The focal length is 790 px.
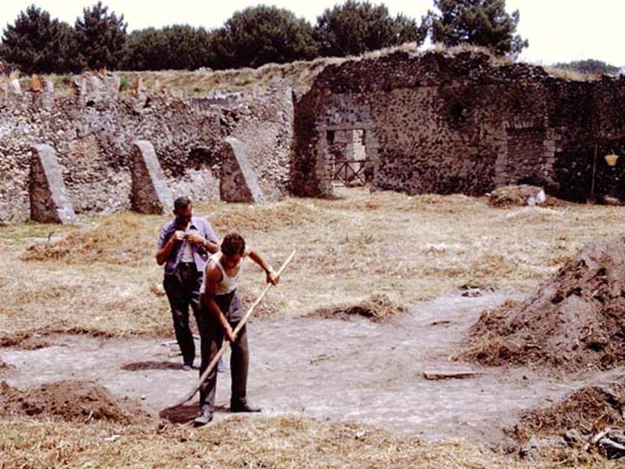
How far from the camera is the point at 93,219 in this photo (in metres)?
18.9

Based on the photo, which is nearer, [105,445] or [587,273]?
[105,445]

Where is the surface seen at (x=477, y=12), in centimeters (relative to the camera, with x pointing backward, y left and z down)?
(-4942, -1026, -1377)

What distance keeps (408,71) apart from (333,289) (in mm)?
15652

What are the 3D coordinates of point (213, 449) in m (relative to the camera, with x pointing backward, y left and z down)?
(-5.12, 0.64, 1.40)

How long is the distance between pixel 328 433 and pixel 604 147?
775 inches

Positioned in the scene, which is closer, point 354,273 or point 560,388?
point 560,388

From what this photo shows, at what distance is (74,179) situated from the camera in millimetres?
19185

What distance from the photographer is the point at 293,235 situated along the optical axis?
50.5 ft

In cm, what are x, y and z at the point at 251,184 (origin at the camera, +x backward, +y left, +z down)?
(-2243, 174, -143)

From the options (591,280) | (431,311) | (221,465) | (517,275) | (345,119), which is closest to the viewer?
(221,465)

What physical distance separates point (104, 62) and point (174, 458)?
5164 cm

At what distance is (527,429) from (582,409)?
435mm

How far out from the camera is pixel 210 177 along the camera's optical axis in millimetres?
22795

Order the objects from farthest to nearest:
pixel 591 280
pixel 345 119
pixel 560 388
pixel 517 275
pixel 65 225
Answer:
pixel 345 119 > pixel 65 225 > pixel 517 275 > pixel 591 280 > pixel 560 388

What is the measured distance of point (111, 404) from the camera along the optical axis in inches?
233

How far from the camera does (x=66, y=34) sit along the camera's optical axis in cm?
5305

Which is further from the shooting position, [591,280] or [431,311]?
[431,311]

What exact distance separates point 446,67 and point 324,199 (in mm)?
5571

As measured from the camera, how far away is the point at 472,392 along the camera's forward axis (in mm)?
6464

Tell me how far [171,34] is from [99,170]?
123 ft

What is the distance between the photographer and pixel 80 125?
19418mm

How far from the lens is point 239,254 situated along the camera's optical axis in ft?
19.5
